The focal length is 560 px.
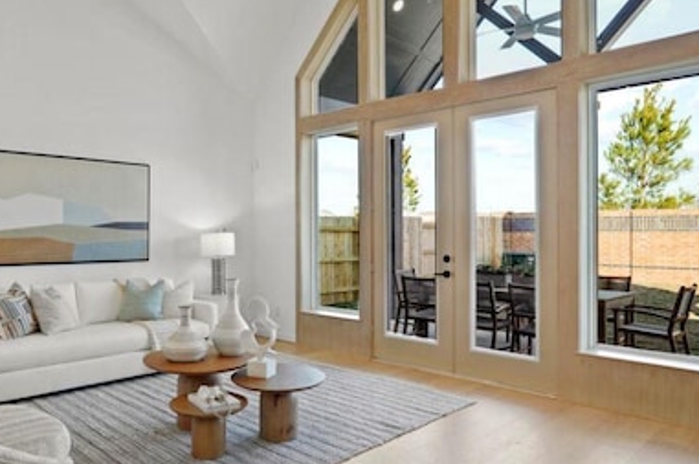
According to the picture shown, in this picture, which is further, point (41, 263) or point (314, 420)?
point (41, 263)

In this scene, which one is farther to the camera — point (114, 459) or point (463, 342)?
point (463, 342)

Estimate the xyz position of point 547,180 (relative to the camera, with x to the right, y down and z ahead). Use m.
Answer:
(1.46, -0.38, 4.41)

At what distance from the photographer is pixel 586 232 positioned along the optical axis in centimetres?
426

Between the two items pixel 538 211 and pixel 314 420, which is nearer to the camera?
pixel 314 420

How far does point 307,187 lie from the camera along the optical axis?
607 cm

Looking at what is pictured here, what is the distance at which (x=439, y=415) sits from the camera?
12.5ft

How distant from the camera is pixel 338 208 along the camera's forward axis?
232 inches

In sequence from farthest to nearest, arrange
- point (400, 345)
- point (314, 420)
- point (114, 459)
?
point (400, 345)
point (314, 420)
point (114, 459)

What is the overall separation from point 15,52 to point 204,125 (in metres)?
2.02

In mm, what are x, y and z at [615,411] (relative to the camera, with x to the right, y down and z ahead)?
(1796, 1232, 4041)

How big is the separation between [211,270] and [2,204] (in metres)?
2.23

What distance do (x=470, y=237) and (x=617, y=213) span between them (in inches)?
43.4

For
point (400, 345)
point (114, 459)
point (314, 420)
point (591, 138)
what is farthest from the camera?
point (400, 345)

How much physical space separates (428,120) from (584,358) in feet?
7.57

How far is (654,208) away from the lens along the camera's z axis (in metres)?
4.06

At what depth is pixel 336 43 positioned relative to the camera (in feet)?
19.4

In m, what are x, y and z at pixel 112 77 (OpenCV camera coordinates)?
(-2.35, -1.52, 5.40)

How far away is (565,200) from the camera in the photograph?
4.29m

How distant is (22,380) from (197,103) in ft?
11.4

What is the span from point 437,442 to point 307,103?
12.9 feet

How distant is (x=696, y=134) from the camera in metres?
3.94

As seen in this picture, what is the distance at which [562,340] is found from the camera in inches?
170
